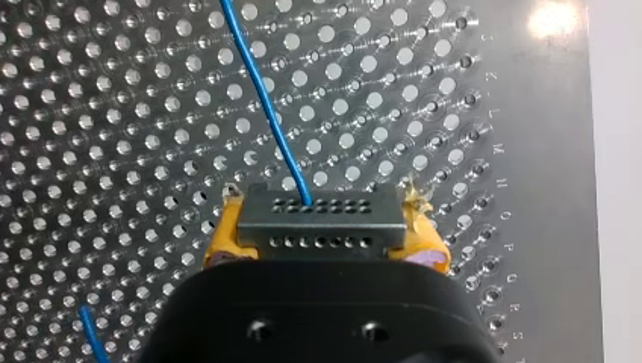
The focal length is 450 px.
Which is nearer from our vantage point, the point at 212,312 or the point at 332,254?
the point at 212,312

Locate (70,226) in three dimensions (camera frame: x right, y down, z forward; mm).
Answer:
(-173, 22, 313)

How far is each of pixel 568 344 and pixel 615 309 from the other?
38 millimetres

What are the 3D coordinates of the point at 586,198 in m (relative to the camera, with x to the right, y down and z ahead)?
(0.156, 0.003, 0.271)

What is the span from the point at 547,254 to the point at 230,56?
229 millimetres

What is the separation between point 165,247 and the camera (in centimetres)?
30.9

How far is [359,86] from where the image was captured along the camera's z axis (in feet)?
0.866

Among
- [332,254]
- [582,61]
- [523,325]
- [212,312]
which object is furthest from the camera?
[523,325]

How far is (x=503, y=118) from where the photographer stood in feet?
0.860

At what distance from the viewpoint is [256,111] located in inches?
10.84

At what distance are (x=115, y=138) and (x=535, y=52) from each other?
0.254m

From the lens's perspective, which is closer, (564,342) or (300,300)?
(300,300)

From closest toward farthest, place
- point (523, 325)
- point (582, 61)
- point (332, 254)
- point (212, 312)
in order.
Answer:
point (212, 312) < point (332, 254) < point (582, 61) < point (523, 325)

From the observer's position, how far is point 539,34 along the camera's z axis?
24.8 centimetres

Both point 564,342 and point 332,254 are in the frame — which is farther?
point 564,342

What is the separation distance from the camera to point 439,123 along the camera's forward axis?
26.5cm

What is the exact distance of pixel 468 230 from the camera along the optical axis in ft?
0.941

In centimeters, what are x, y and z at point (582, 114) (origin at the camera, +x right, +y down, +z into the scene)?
(14.6, -4.5, 25.9)

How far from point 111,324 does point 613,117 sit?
13.97 inches

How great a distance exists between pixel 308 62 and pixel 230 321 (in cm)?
21.4

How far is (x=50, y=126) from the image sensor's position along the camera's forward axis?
294 millimetres

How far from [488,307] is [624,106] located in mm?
145

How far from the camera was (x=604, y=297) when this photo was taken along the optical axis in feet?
0.958
